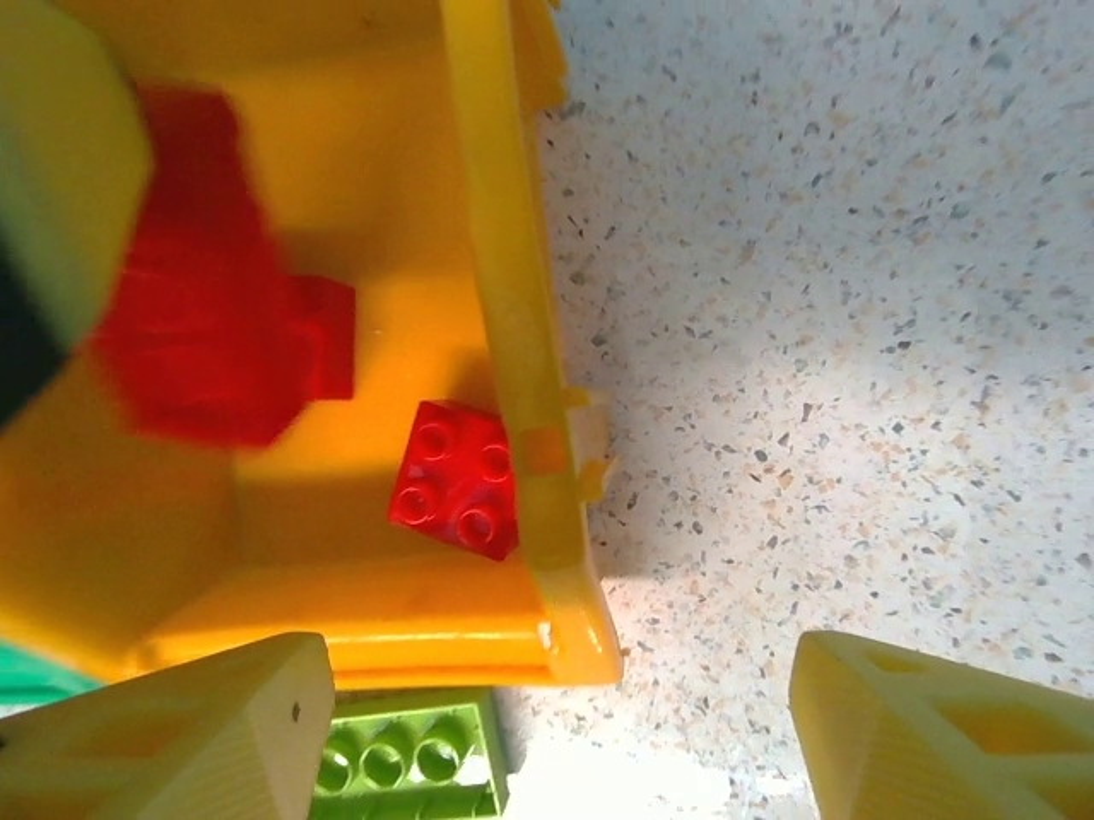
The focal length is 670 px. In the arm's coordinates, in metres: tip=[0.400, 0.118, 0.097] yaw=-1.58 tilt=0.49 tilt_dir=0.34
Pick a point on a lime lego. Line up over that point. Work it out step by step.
Lime lego: pixel (412, 752)
Spot straight below the gripper: (586, 610)
Error right in the image ≈ -0.055 m
Error up in the image ≈ -0.058 m
Image right, in the arm's axes = (cos(yaw), sin(yaw)) = (cos(-1.58), sin(-1.58)) = (-0.009, -1.000)
Image up, in the arm's axes = (-sin(yaw), cos(yaw)) = (1.000, -0.009)
Move = error right × image right + error up × image up = -0.055 × (-0.009, -1.000) + (-0.058) × (1.000, -0.009) = (-0.058, 0.056) m
Target = tip + move = (0.400, 0.118) + (-0.058, 0.056) = (0.342, 0.174) m
Distance to move = √((-0.058)² + 0.056²) = 0.081 m
Lined up to begin with (within 0.02 m)? 0.081 ≥ 0.02, so no
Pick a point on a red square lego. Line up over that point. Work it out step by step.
Red square lego: pixel (453, 480)
Spot straight below the gripper: (586, 610)
Error right in the image ≈ -0.037 m
Error up in the image ≈ 0.019 m
Image right, in the arm's axes = (cos(yaw), sin(yaw)) = (cos(-1.58), sin(-1.58)) = (-0.009, -1.000)
Image up, in the arm's axes = (-sin(yaw), cos(yaw)) = (1.000, -0.009)
Move = error right × image right + error up × image up = -0.037 × (-0.009, -1.000) + 0.019 × (1.000, -0.009) = (0.019, 0.037) m
Target = tip + move = (0.400, 0.118) + (0.019, 0.037) = (0.419, 0.155) m
Distance to move = √(0.019² + 0.037²) = 0.042 m
Lined up to begin with (within 0.02 m)? 0.042 ≥ 0.02, so no
